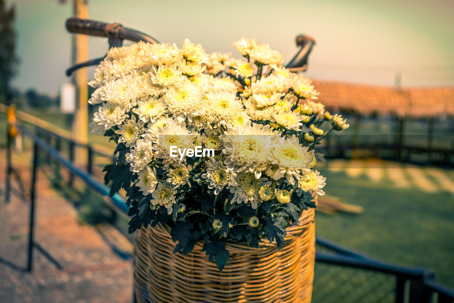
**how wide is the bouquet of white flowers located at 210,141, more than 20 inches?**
no

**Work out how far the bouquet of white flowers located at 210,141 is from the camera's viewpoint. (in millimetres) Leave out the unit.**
499

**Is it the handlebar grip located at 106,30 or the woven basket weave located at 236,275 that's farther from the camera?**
handlebar grip

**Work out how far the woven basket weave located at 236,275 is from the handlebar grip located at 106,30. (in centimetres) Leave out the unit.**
46.6

